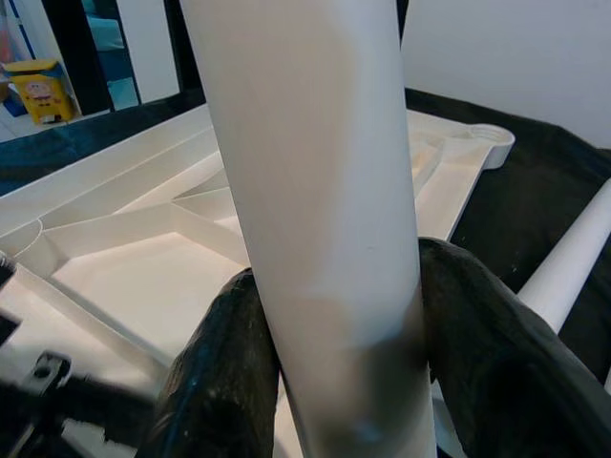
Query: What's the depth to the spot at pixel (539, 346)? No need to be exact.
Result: ~6 centimetres.
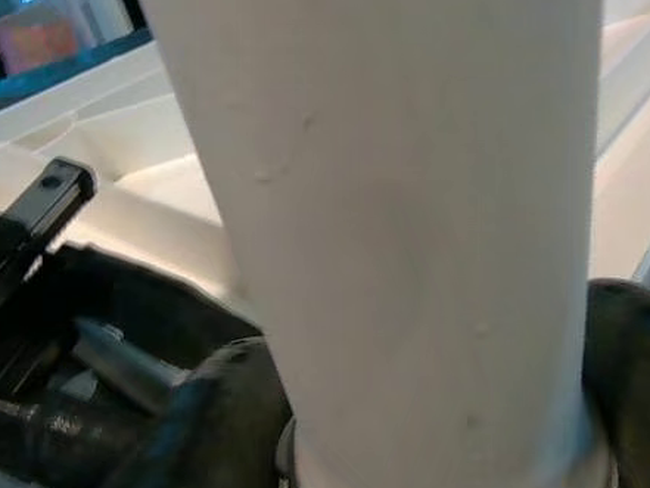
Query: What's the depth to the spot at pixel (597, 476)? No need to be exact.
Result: ~7 centimetres.
